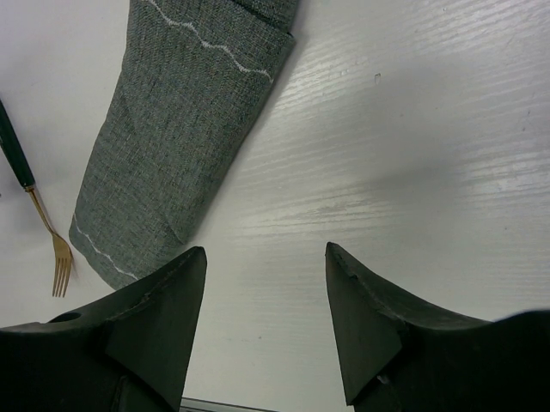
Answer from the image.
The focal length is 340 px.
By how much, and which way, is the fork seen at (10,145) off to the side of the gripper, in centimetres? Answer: 22.6 cm left
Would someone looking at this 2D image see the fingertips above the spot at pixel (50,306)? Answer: yes
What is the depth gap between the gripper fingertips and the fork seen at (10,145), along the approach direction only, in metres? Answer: 0.150 m
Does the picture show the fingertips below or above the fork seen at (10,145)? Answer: below
